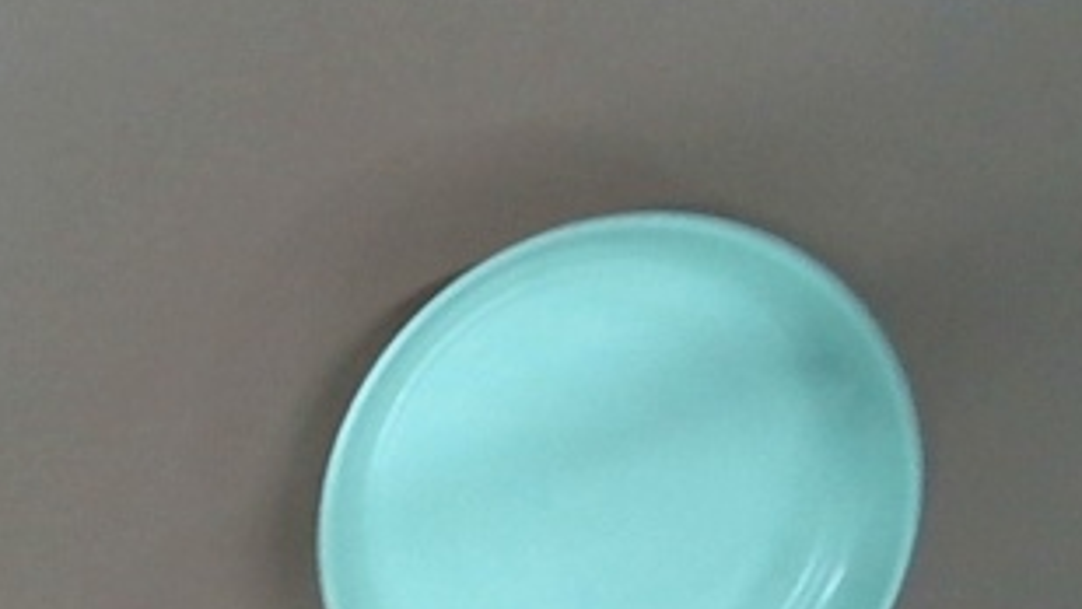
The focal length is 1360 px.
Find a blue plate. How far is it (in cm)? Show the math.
Location: (625, 488)
Opposite edges: (323, 509), (919, 509)
Span in pixels = 919 - 323 = 596 px
Real span ~ 19.6 cm
Depth = focal length * real span / span in pixels = 1360 * 19.6 / 596 = 44.7 cm
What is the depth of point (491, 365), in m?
0.431
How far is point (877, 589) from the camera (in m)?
0.455
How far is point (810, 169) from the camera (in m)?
0.432
